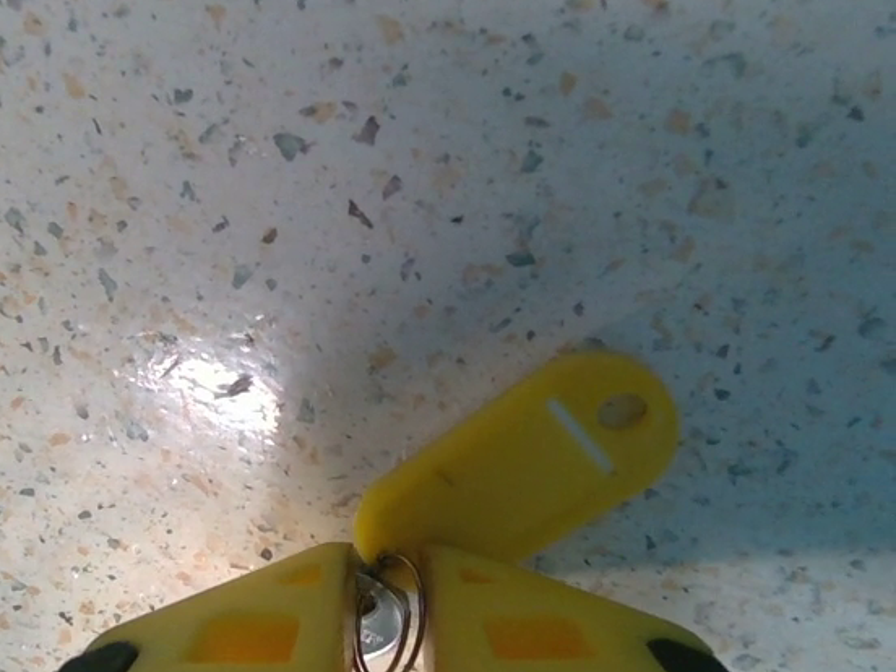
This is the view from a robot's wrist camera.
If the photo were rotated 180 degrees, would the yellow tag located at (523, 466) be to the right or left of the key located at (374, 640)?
Left.
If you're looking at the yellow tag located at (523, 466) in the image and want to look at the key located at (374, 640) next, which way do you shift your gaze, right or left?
Left.
